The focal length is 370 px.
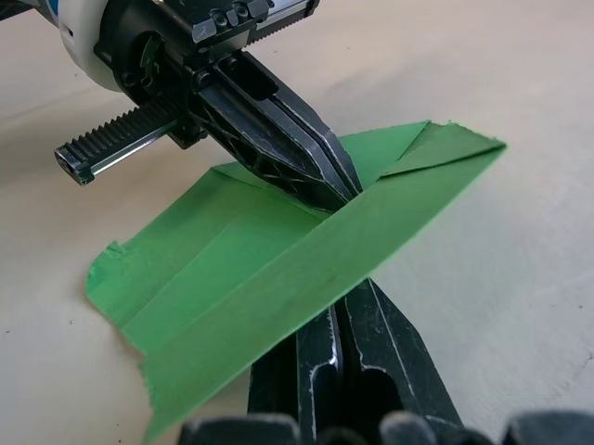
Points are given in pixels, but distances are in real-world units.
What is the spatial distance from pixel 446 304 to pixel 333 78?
141mm

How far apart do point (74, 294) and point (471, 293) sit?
14.2 cm

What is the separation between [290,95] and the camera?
0.425 feet

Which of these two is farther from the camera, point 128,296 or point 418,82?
point 418,82

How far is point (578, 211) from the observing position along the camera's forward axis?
120 mm

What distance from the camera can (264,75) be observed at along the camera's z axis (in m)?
0.13

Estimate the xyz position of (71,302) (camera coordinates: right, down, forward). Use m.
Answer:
(-0.086, 0.031, 0.137)

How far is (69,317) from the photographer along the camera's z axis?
133mm

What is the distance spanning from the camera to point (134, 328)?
120 millimetres

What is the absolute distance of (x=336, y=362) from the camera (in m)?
0.06

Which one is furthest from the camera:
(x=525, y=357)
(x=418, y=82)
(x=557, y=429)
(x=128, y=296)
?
(x=418, y=82)

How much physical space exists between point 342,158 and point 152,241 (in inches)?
3.20

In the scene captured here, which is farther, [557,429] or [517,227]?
[517,227]

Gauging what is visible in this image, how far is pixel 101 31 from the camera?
12.2 centimetres

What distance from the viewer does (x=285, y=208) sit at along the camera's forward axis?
14.2 centimetres

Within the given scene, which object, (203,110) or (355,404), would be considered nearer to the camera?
(355,404)

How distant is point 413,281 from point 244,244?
5.9cm

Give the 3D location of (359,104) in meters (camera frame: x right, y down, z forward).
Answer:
(0.031, -0.058, 0.180)

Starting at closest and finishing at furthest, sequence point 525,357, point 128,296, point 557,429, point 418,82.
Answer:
1. point 557,429
2. point 525,357
3. point 128,296
4. point 418,82

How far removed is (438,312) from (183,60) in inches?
4.41

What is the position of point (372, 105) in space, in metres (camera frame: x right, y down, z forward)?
(0.037, -0.056, 0.177)

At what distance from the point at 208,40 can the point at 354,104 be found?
0.09 m

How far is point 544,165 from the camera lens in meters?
0.13
